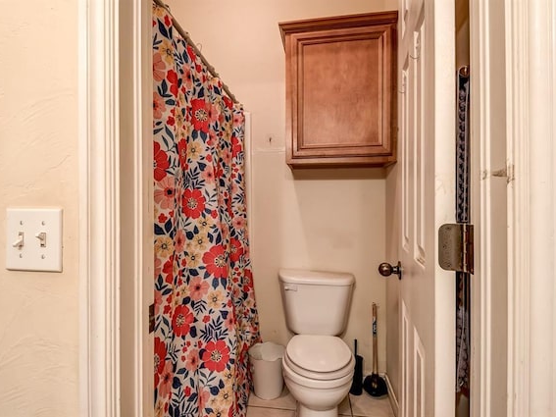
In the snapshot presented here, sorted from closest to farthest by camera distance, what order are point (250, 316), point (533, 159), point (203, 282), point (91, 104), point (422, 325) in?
1. point (533, 159)
2. point (91, 104)
3. point (422, 325)
4. point (203, 282)
5. point (250, 316)

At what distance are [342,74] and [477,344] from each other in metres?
1.50

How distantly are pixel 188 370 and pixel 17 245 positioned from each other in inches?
36.7

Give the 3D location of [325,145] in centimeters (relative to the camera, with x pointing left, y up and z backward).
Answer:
(-26, 35, -169)

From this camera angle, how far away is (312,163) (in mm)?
1715

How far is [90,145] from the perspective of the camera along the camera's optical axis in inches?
19.5

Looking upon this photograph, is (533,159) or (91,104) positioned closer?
(533,159)

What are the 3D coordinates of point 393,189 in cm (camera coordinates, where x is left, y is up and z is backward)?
(-63, 10, -167)

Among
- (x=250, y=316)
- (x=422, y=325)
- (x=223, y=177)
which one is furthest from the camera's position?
(x=250, y=316)

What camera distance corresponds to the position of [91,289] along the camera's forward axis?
0.50 m

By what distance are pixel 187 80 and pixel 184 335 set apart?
1037mm

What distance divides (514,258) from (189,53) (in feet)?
4.10

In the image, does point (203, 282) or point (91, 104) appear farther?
point (203, 282)

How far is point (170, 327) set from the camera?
110 cm

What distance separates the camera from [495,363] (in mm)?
468

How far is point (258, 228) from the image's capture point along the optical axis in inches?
82.2

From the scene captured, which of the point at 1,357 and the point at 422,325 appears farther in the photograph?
the point at 422,325

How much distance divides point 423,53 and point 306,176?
52.2 inches

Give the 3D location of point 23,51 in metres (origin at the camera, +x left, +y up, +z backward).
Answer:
(0.46, 0.28, -0.53)

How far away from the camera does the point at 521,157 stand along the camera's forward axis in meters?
0.42

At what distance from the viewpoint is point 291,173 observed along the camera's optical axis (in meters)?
2.04

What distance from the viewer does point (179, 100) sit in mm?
1129

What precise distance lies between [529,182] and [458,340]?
52cm
